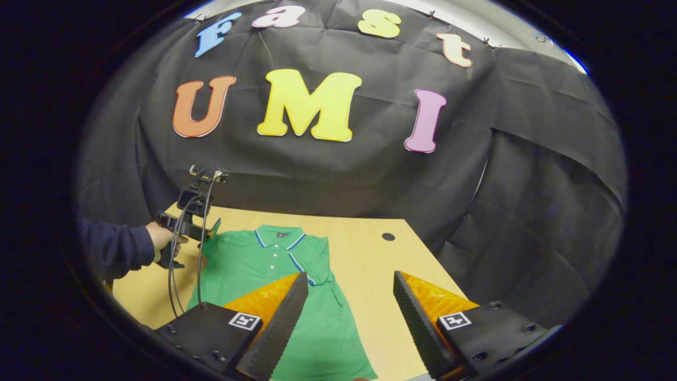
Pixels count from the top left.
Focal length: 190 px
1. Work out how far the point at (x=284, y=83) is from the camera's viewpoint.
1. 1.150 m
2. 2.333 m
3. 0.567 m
3
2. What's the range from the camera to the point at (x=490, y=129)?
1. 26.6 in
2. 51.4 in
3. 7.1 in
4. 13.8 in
1
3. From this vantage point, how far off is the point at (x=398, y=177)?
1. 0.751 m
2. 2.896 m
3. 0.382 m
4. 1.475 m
1
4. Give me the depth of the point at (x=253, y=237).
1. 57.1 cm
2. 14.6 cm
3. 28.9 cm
1
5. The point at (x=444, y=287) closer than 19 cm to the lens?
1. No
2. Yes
1
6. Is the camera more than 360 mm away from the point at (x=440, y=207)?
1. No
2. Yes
2
